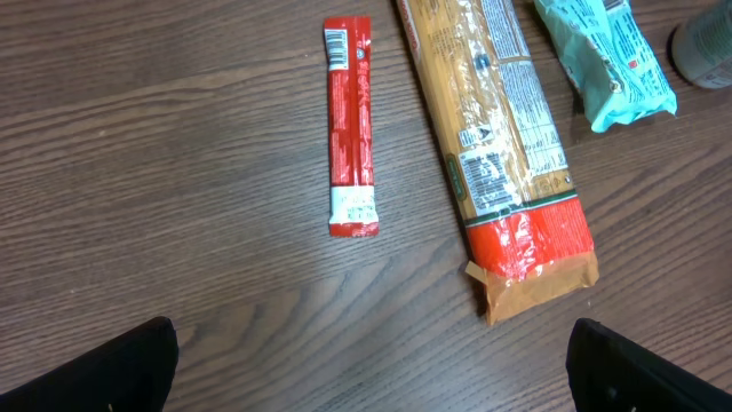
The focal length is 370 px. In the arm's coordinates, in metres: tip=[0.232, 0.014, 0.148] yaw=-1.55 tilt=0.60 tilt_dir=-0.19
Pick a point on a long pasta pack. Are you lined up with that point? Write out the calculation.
Long pasta pack: at (530, 238)
Spot straight below the gripper: (331, 286)
Error right in the picture: about 0.129 m
Error up in the picture: about 0.032 m
Picture right, in the arm's axes = (cos(yaw), sin(yaw)) = (cos(-1.55), sin(-1.55)) = (0.021, -1.000)
Picture up, in the arm's axes = (-sin(yaw), cos(yaw)) = (1.000, 0.021)
Move = error right * picture right + error up * picture up = 0.129 * (0.021, -1.000) + 0.032 * (1.000, 0.021) = (0.035, -0.128) m
Goal = tip + move = (0.232, 0.014) + (0.035, -0.128) = (0.267, -0.114) m
Length of the move = sqrt(0.035^2 + (-0.128)^2) = 0.133 m
Lined up (within 0.02 m)? 0.133 >= 0.02, so no
